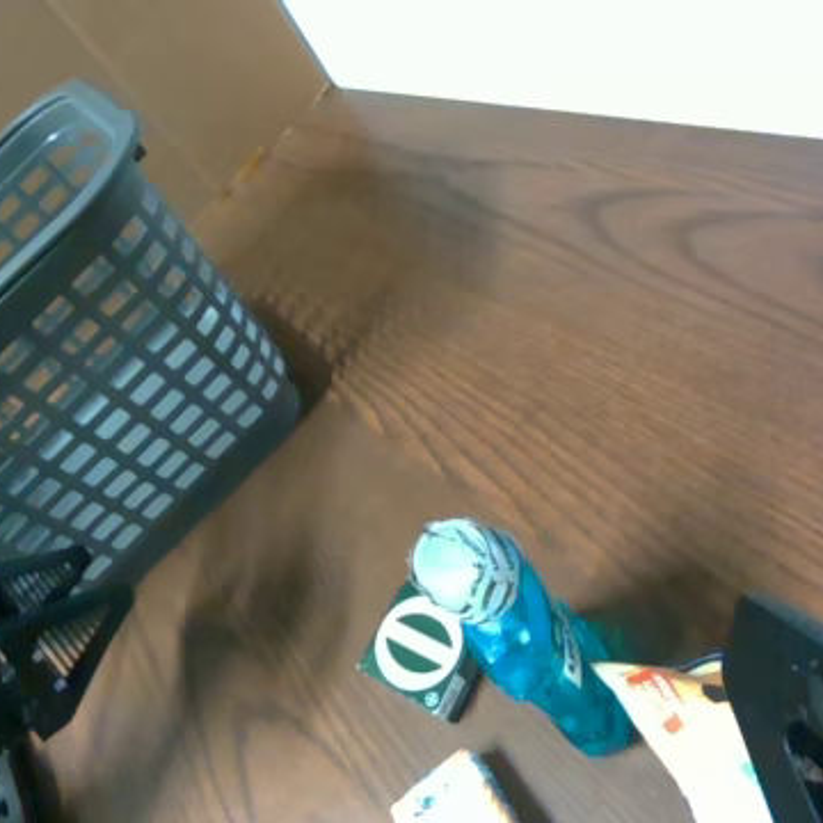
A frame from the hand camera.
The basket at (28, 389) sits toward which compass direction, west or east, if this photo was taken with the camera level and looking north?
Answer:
west
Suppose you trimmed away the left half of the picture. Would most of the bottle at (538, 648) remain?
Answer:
yes
